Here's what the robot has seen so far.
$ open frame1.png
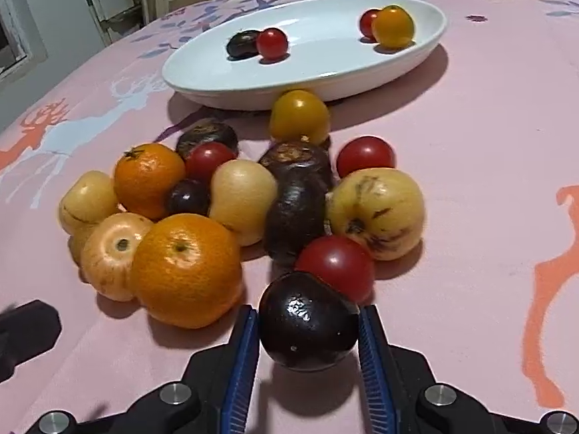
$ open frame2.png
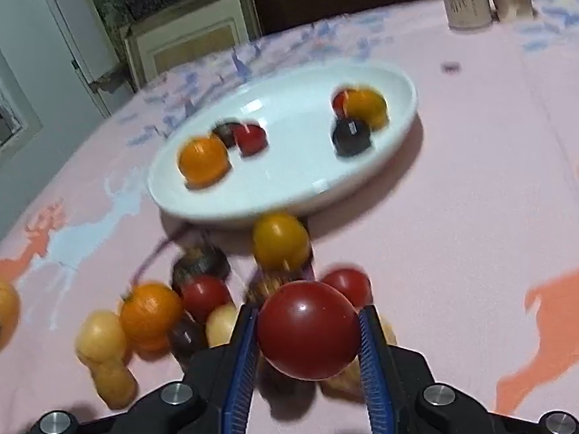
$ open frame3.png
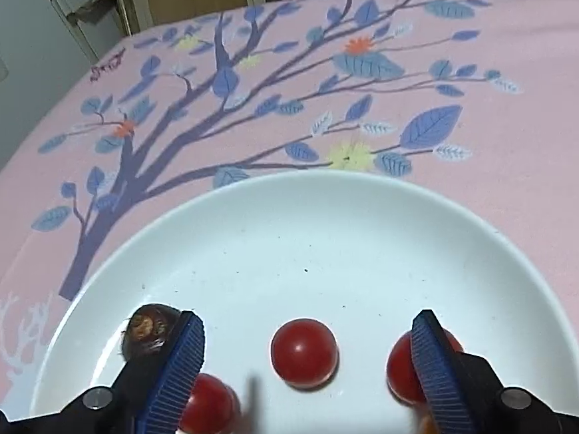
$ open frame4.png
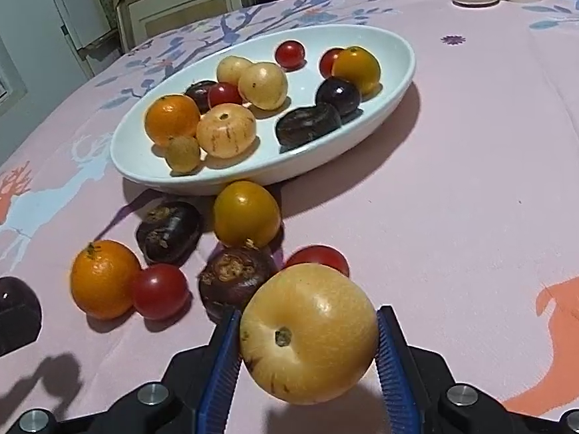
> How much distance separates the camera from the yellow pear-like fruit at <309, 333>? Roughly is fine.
10 cm
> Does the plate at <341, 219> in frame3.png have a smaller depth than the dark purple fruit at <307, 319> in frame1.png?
No
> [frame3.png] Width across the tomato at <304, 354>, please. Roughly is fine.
3 cm
